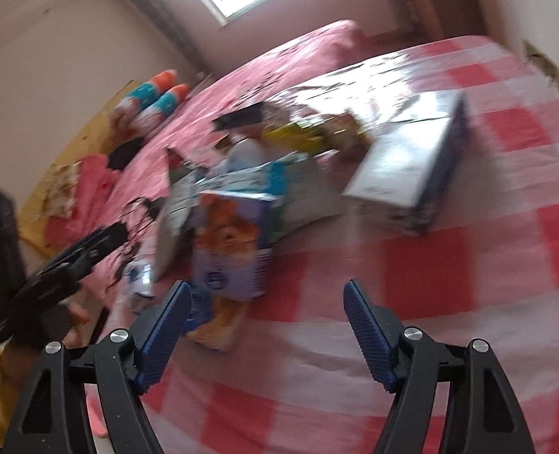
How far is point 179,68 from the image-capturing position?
2.501 metres

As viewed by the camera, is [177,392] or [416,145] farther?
[177,392]

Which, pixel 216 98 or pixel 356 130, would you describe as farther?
pixel 216 98

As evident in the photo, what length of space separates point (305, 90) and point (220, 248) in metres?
0.342

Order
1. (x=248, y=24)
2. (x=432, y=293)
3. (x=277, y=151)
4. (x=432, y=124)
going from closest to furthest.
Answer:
(x=432, y=293)
(x=432, y=124)
(x=277, y=151)
(x=248, y=24)

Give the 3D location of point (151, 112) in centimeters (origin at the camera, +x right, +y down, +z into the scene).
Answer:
(-105.3, -95.0, 175.4)

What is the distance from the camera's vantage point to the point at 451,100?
0.154 metres

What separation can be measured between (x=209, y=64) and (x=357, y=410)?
3.333 metres

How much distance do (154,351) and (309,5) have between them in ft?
8.994

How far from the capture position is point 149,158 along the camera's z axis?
4.371ft

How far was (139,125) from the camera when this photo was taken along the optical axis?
5.705 feet

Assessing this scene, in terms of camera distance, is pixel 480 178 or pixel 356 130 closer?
pixel 480 178

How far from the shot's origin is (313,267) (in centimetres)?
19.2

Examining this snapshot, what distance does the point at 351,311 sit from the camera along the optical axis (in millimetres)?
101

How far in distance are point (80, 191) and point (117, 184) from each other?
31.9 centimetres

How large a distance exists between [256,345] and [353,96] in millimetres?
320

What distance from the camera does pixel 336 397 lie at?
12.5 cm

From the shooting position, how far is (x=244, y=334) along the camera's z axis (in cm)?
18.9

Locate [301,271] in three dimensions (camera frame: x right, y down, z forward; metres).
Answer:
(0.017, 0.035, 0.196)

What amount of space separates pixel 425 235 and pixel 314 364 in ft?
0.370

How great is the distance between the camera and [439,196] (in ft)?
0.521

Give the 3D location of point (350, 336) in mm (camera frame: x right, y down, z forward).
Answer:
(45, 69, 145)

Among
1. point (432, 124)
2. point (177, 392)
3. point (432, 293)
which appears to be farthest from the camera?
point (177, 392)
